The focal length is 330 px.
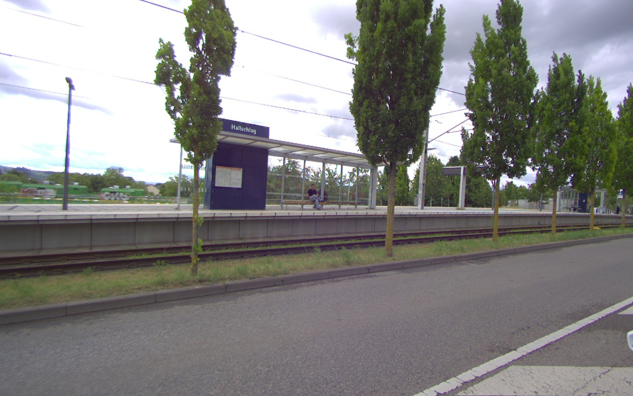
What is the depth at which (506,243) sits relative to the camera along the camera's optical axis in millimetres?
10412

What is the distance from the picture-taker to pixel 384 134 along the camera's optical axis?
29.7 ft

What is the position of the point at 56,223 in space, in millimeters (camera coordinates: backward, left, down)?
(-10033, 7760, 717)

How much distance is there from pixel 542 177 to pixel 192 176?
628 inches

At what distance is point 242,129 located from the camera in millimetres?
14585

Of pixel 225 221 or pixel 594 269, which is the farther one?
pixel 225 221

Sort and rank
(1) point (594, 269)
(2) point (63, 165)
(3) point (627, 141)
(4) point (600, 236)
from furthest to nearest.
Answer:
1. (3) point (627, 141)
2. (4) point (600, 236)
3. (2) point (63, 165)
4. (1) point (594, 269)

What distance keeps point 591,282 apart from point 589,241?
8.17m

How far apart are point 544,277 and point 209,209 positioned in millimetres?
9911

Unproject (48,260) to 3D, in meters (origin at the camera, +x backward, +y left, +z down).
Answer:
(-8.63, 6.87, 1.53)

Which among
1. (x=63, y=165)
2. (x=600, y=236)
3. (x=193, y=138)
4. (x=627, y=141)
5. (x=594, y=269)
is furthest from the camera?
(x=627, y=141)

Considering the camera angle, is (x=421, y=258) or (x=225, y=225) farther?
(x=225, y=225)

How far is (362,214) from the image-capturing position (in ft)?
54.9

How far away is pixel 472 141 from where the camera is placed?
12617 millimetres

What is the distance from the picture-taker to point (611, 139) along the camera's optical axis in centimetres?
2210

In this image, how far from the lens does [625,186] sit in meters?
22.5

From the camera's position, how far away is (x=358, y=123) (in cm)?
897

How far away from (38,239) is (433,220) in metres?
18.2

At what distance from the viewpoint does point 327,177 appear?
33087 millimetres

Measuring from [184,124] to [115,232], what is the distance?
6.30m

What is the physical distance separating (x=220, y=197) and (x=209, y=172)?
1.07 meters

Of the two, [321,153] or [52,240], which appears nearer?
[52,240]

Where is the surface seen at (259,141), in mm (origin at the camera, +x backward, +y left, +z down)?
(-14550, 2461, -2357)
